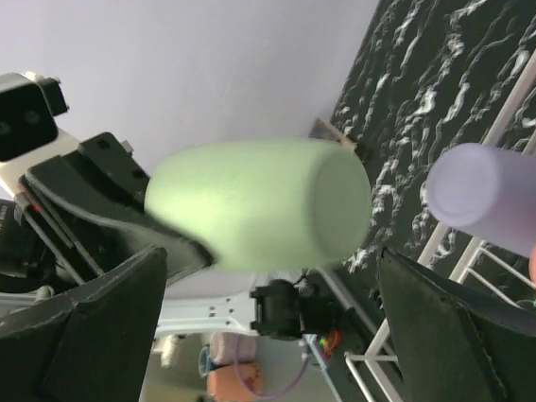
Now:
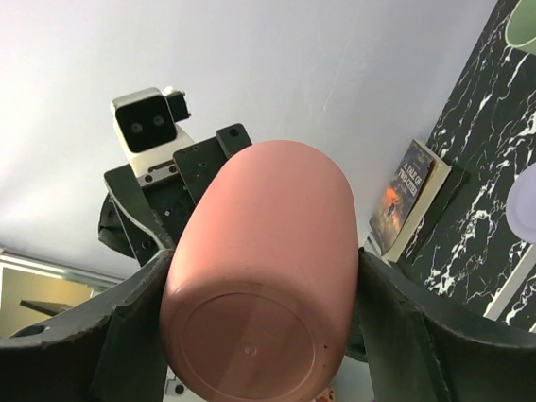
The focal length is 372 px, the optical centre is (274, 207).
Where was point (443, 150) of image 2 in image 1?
[347, 128]
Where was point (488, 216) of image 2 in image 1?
[392, 190]
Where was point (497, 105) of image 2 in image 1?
[393, 85]
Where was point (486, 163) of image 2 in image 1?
[386, 140]
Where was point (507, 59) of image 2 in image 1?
[399, 40]
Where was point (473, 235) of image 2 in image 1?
[380, 208]
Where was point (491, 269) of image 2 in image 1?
[398, 239]
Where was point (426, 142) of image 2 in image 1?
[330, 119]
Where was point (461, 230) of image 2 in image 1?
[369, 204]
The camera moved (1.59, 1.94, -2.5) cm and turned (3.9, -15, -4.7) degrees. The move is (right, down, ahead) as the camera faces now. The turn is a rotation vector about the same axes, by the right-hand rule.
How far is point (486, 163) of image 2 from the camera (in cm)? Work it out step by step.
In image 1: (386, 140)
Lens distortion: small
Without the rotation = (386, 140) rotated by (-3.9, 15, 4.7) degrees = (507, 174)
Shift in x = 507 - 486 = 21 px
Pixels from centre = 507 - 274 = 233 px
Depth = (focal length × move right - pixels from centre × move ahead) / shift = (372 × 1.59 - 233 × (-2.5)) / 21 = (591.48 - (-582.5)) / 21 = 1173.98 / 21 = 55.9 cm
